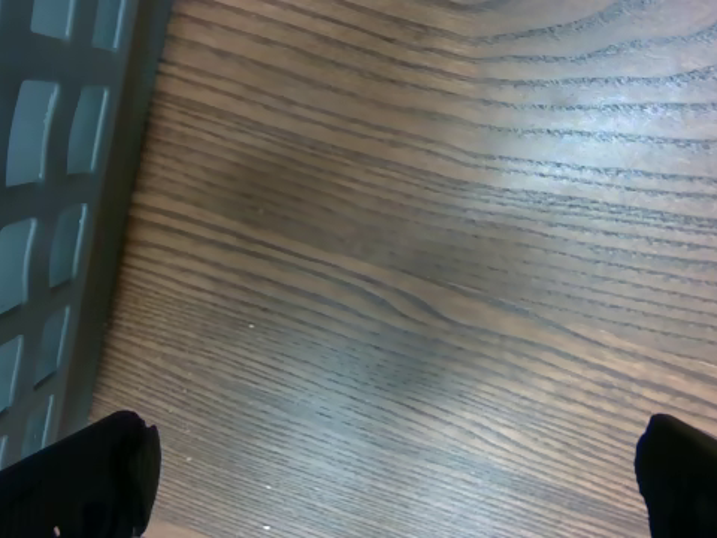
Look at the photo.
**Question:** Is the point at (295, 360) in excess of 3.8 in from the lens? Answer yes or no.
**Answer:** yes

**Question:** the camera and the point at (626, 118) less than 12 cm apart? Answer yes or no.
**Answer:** no

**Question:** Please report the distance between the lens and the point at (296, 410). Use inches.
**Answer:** About 8.6 in.

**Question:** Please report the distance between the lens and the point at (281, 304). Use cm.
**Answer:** That's 20.6 cm.

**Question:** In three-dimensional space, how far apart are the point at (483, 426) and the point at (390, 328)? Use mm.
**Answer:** Best guess: 59 mm.

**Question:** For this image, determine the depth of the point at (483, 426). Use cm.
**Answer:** It's about 20.4 cm away.

